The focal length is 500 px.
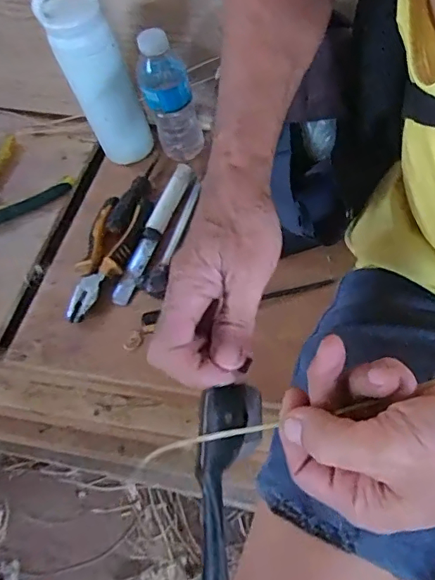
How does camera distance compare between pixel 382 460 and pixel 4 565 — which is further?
pixel 4 565

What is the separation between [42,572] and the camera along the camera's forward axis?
0.781m

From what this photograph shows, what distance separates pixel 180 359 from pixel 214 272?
5.4 centimetres

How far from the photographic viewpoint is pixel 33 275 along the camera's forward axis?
62.0 centimetres

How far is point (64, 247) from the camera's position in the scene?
63.0 cm

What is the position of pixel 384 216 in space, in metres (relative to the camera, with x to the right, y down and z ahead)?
(0.152, -0.069, 0.433)

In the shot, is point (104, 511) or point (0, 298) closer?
point (0, 298)

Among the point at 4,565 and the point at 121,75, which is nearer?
the point at 121,75

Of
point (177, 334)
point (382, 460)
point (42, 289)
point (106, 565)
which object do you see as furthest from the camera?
point (106, 565)

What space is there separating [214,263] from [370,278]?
0.176 m

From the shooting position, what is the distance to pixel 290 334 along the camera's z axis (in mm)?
527

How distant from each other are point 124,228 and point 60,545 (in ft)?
1.507

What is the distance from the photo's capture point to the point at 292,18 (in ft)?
1.054

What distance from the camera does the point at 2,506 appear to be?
82.5 cm

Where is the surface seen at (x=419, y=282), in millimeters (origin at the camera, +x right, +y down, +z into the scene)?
(163, -9, 388)

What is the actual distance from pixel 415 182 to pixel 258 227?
0.392 ft

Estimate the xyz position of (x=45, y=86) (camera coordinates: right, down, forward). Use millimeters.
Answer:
(-234, -287, 689)

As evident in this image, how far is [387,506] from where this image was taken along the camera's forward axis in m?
0.254

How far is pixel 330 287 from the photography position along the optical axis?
1.756ft

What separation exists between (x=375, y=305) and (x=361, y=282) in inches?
1.52

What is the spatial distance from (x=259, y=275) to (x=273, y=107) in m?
0.119

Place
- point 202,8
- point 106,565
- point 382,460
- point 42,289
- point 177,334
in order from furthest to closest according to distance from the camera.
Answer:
point 106,565, point 42,289, point 202,8, point 177,334, point 382,460

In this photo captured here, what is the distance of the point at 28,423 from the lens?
26.23 inches
